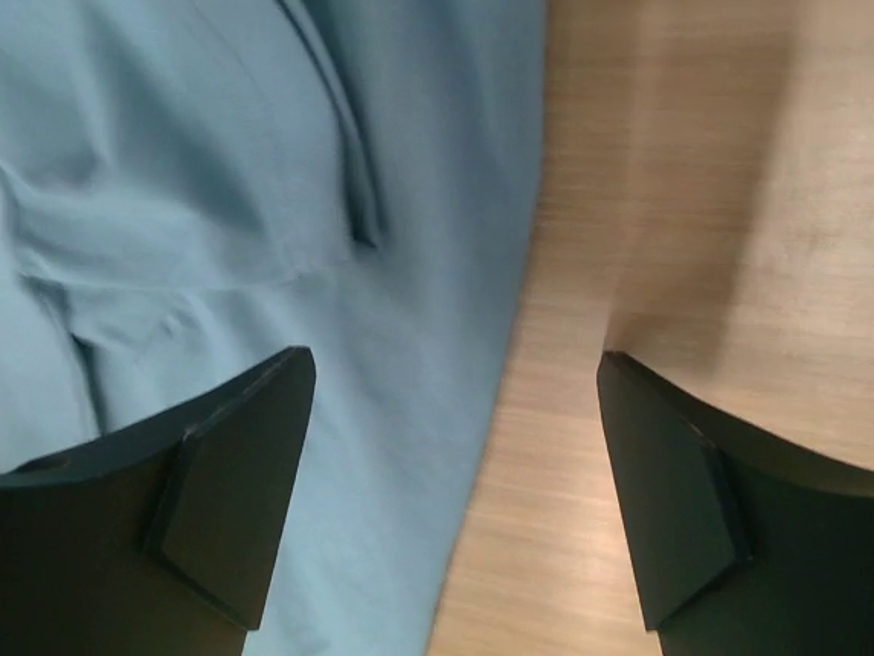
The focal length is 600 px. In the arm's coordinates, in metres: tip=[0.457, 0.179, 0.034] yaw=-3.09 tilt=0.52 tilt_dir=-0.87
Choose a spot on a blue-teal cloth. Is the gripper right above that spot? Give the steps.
Blue-teal cloth: at (258, 136)
Where the gripper would land: (470, 332)
Gap right in the picture: about -0.058 m
Gap up in the picture: about 0.049 m
Picture right, in the arm's axes = (cos(yaw), sin(yaw)) = (cos(-3.09), sin(-3.09)) = (-0.999, -0.052)
Picture up, in the arm's axes = (-sin(yaw), cos(yaw)) = (0.052, -0.999)
Move = gap right * picture right + gap up * picture up = -0.058 * (-0.999, -0.052) + 0.049 * (0.052, -0.999) = (0.060, -0.046) m
Goal = tip + move = (0.457, 0.179) + (0.060, -0.046) = (0.517, 0.133) m
Distance to move = sqrt(0.060^2 + (-0.046)^2) = 0.076 m
Lined up (within 0.02 m)? 0.076 >= 0.02, so no
